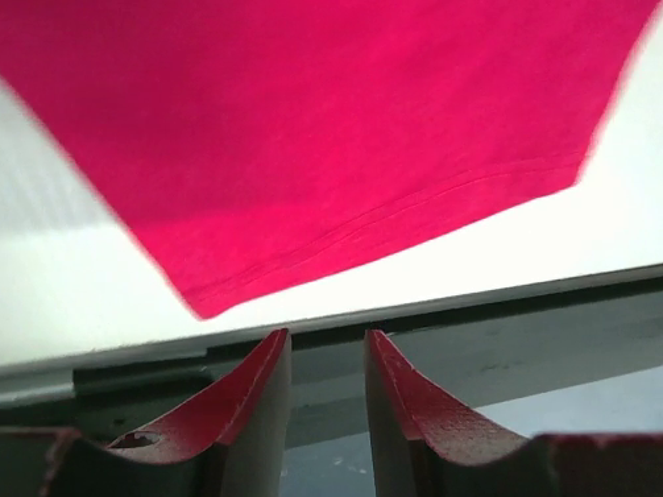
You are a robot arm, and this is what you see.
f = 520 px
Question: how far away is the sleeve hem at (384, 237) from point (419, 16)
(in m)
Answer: About 0.09 meters, straight-line.

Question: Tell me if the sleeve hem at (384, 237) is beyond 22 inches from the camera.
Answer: No.

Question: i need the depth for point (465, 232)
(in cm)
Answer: About 24 centimeters.

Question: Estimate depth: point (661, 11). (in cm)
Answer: About 18 centimeters from the camera.

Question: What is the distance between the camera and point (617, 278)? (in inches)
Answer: Roughly 13 inches from the viewpoint.

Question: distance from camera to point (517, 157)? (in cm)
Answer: 21 centimeters from the camera.

